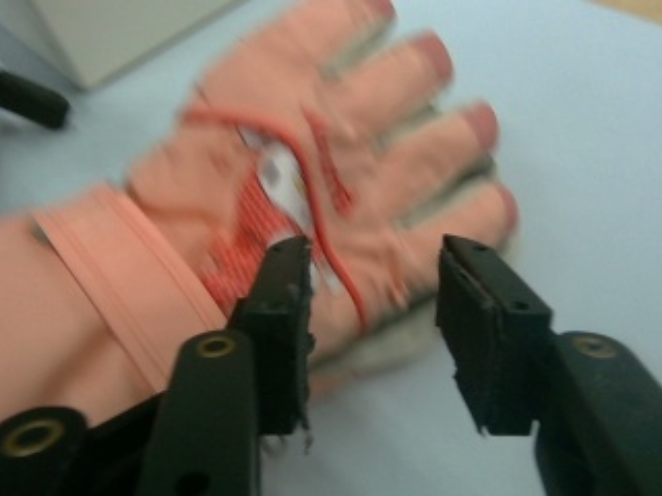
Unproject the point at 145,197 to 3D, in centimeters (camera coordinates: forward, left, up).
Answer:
(16.9, 6.9, 1.9)

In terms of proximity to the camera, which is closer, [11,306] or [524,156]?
[11,306]

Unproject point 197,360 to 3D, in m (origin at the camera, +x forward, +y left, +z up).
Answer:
(0.066, 0.020, -0.017)

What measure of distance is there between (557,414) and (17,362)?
129 mm

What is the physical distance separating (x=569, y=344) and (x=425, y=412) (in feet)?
0.361

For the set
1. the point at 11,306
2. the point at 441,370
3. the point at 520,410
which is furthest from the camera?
the point at 441,370

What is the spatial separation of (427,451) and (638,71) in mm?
251

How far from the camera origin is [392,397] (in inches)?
6.77

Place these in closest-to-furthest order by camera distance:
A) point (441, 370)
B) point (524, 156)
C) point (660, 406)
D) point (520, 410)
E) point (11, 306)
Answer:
point (660, 406) < point (520, 410) < point (11, 306) < point (441, 370) < point (524, 156)

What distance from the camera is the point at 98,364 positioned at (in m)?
0.126

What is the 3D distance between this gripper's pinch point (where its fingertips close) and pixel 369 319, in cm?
5.2

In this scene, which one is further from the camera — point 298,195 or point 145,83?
point 145,83

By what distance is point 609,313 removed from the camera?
18.3cm

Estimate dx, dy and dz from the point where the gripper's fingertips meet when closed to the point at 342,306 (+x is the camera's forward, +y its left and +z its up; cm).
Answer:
(4.1, 0.6, -1.2)

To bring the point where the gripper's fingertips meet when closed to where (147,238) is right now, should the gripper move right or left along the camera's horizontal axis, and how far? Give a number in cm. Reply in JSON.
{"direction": "left", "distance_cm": 7.3}

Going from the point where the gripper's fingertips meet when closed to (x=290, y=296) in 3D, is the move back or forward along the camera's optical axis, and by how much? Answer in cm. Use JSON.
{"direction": "back", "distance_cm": 3.3}

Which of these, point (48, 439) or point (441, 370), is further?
point (441, 370)

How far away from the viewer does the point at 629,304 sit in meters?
0.184

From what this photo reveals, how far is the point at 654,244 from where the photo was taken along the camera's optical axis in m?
0.198

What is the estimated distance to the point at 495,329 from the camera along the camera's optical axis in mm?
74

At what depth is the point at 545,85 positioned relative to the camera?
0.260 metres

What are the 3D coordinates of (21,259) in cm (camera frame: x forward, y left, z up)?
(15.0, 10.3, -0.4)

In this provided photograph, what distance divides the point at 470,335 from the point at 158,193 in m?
0.129

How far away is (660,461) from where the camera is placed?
1.85 inches

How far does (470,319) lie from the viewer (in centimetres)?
8.4
